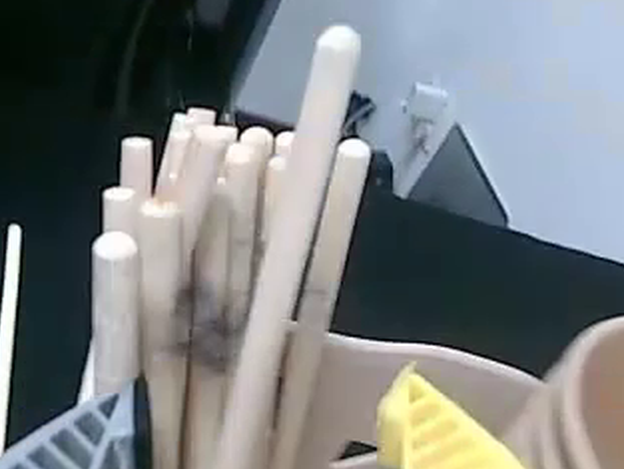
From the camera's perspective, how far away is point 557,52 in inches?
46.24

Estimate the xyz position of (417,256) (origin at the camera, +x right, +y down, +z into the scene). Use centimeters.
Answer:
(5.8, 1.2, 51.7)

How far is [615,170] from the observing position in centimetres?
105.1

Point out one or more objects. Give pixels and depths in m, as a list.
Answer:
- loose stick (2, 340): 0.338 m
- chopsticks (228, 272): 0.148 m

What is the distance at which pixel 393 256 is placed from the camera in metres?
0.507

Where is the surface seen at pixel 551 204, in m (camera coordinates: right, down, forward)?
(0.284, -0.036, 1.136)

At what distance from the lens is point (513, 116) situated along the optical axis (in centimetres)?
123.0

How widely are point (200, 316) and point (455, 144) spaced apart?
1194 millimetres

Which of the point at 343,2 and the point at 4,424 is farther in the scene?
the point at 343,2

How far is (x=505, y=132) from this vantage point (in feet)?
4.059

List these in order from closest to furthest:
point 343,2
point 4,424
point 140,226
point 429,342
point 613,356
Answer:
point 140,226, point 613,356, point 4,424, point 429,342, point 343,2

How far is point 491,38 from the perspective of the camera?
1300mm

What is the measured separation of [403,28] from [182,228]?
55.34 inches

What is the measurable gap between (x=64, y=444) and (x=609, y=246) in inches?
38.87

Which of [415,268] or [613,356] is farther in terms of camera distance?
[415,268]

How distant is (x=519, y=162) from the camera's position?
3.939 ft

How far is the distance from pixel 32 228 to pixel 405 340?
0.189 m

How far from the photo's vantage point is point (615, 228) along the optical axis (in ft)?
3.390
